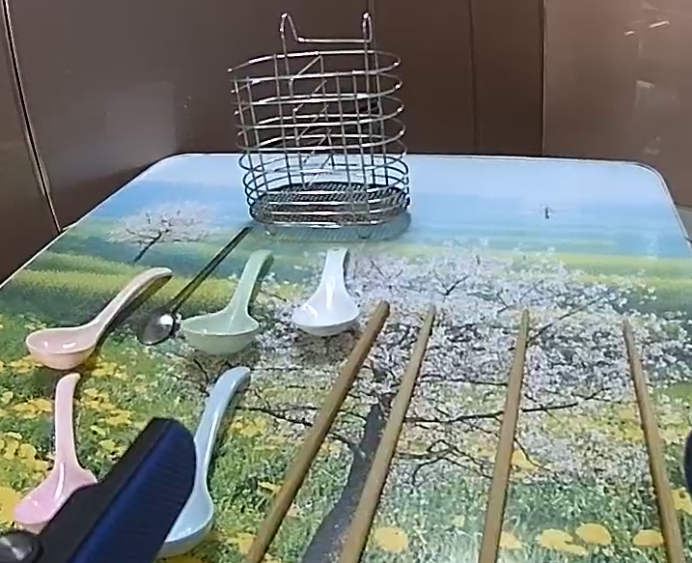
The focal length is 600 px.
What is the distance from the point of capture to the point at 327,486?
27.7 cm

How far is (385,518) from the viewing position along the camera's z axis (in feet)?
0.842

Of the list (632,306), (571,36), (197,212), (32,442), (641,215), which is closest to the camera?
(32,442)

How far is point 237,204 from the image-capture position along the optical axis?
1.897 feet

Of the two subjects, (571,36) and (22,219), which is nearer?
(22,219)

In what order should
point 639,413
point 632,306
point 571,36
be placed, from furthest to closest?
point 571,36, point 632,306, point 639,413

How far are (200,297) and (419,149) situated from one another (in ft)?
2.421

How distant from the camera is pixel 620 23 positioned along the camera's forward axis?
1117 millimetres

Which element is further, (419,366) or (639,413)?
(419,366)

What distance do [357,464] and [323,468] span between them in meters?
0.017

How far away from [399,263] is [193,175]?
0.326 metres

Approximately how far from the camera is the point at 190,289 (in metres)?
0.448

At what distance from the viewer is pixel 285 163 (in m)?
0.655

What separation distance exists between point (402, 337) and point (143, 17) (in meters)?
0.519

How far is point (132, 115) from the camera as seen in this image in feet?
2.207

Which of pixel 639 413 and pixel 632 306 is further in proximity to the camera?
pixel 632 306

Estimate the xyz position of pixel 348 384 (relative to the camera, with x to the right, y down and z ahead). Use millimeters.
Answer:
(1, 59, 335)

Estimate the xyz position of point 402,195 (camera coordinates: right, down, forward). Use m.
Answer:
(0.050, -0.076, 0.519)

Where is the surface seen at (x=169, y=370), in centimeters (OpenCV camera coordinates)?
(-11.5, 5.7, 36.9)

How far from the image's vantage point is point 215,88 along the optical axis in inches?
29.22

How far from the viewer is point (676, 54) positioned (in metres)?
1.056

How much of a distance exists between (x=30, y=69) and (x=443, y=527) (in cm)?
60.6

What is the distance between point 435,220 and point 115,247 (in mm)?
297
